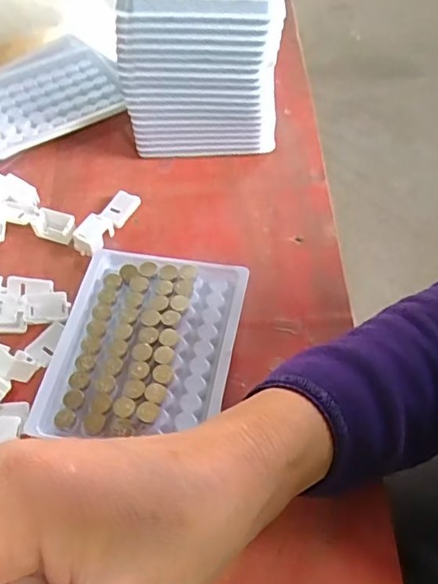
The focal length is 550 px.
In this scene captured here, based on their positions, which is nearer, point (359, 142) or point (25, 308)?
point (25, 308)

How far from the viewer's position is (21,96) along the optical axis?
434mm

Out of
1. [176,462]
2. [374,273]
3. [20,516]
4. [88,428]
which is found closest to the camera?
[20,516]

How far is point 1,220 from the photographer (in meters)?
0.36

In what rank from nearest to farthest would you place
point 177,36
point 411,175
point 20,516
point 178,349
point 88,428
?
point 20,516, point 88,428, point 178,349, point 177,36, point 411,175

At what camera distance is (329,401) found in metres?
0.20

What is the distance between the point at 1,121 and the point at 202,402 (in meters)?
0.27

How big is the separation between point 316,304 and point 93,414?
0.480ft

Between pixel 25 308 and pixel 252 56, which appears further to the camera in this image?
pixel 252 56

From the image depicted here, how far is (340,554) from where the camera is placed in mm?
241

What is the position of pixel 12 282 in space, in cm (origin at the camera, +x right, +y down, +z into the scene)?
(-12.2, -0.5, 32.6)

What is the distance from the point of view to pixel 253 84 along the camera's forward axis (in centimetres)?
36.0

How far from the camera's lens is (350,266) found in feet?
3.39

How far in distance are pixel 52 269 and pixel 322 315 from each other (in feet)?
0.56

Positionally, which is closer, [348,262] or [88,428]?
[88,428]

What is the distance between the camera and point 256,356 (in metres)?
0.31

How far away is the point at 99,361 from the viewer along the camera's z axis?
11.76 inches

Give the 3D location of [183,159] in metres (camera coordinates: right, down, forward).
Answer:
(-0.026, -0.094, 0.414)

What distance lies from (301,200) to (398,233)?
0.80m

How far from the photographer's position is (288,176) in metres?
0.40

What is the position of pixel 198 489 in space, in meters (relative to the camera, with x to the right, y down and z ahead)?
(-0.006, 0.058, 0.154)

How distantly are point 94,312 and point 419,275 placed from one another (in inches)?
33.83

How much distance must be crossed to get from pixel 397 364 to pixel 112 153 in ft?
0.91
